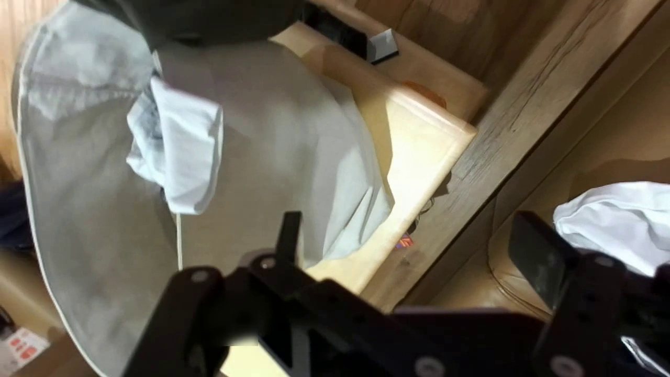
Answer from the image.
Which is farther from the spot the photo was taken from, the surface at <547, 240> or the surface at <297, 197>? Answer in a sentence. Of the surface at <547, 240> and the surface at <297, 197>, the one with the larger depth is the surface at <297, 197>.
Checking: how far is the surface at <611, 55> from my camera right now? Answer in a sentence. Measured from the camera, the surface at <611, 55> is 0.858m away.
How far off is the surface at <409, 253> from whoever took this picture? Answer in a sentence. Relative to the camera, the surface at <409, 253> sits at a depth of 1.276m.
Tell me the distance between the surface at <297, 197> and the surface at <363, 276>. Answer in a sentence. The real-world distance between the surface at <297, 197> and the surface at <363, 276> is approximately 0.321m.
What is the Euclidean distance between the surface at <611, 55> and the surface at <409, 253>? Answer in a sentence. The real-world distance between the surface at <611, 55> and the surface at <409, 253> is approximately 0.758m.
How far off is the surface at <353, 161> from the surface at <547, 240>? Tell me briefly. Straight-line distance, the surface at <547, 240> to the surface at <353, 161>: 0.470m.
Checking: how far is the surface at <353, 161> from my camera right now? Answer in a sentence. The surface at <353, 161> lies at roughly 0.598m from the camera.
